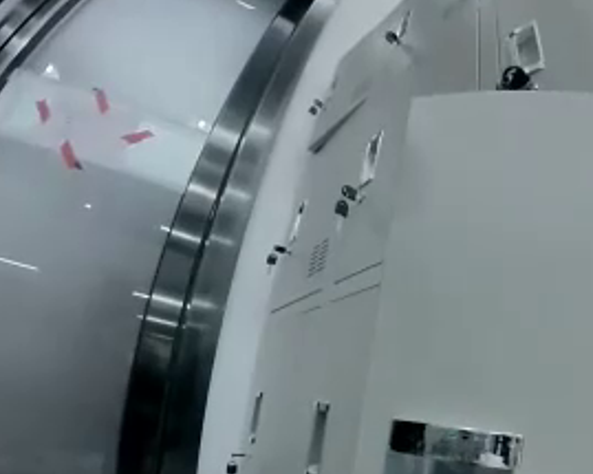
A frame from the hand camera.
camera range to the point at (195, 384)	682mm
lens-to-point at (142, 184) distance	1041mm
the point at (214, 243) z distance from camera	829mm
